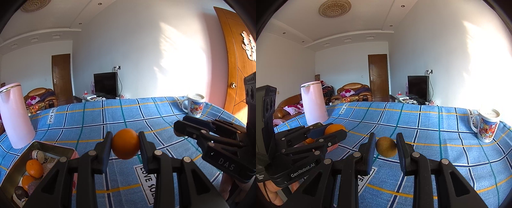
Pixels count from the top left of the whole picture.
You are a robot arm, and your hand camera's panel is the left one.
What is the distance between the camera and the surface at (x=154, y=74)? 123.4 cm
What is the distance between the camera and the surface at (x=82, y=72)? 286.6 cm
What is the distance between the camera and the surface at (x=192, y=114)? 38.2 cm
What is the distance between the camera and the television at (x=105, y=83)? 179.1 cm
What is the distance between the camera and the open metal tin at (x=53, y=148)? 17.2 cm
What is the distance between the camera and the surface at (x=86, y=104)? 39.5 cm
